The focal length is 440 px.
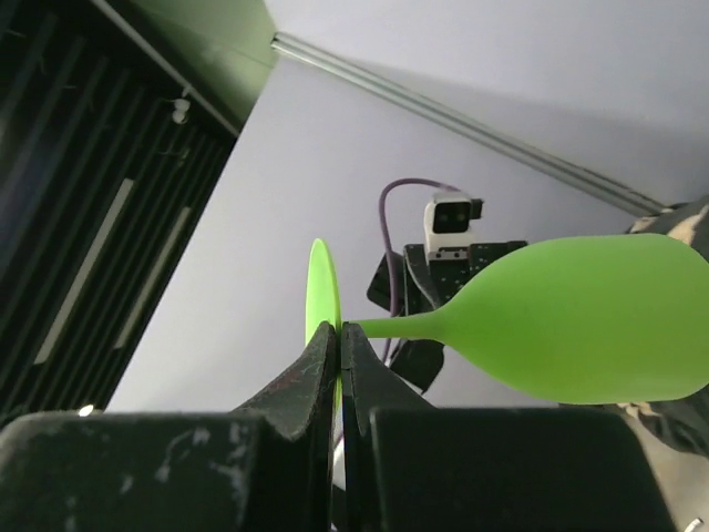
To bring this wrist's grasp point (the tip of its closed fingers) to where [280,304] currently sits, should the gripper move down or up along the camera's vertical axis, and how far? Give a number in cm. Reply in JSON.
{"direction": "down", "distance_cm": 5.6}

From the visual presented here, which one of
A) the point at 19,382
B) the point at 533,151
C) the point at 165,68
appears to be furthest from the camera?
the point at 19,382

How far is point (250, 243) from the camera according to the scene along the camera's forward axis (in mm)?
971

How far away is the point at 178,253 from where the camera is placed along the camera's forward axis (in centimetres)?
326.4

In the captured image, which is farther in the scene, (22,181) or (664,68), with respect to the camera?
(22,181)

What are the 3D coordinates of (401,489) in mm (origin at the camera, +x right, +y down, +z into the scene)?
(3, 16, 31)

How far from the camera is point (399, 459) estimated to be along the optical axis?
0.032 meters

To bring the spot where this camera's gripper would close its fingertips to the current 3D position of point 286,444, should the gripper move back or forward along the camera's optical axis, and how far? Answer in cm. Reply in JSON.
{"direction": "back", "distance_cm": 11.1}

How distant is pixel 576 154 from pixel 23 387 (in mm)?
3003

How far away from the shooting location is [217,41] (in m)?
2.054

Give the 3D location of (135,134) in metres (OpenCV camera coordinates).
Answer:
(-1.193, -0.737, 2.351)

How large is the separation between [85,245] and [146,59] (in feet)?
3.474

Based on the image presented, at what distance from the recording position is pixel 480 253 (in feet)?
1.545

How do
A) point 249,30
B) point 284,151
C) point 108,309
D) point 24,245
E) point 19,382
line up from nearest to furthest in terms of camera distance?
point 284,151 → point 249,30 → point 24,245 → point 19,382 → point 108,309

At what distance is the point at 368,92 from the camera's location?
94.0 centimetres

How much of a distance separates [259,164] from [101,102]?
5.163ft

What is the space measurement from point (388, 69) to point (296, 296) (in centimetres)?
50.8

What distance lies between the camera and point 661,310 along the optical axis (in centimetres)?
16.2

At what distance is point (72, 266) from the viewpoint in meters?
2.387

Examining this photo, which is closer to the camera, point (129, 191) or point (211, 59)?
point (211, 59)

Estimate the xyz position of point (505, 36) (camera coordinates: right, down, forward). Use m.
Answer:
(0.215, -0.332, 0.611)

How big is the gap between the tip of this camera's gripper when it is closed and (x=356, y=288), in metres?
0.791

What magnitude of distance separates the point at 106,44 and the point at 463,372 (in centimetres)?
201.7

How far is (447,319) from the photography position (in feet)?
0.600

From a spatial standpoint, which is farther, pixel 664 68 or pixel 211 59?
pixel 211 59

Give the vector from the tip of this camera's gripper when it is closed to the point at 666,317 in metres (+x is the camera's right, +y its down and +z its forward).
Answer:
(0.121, -0.002, 0.013)
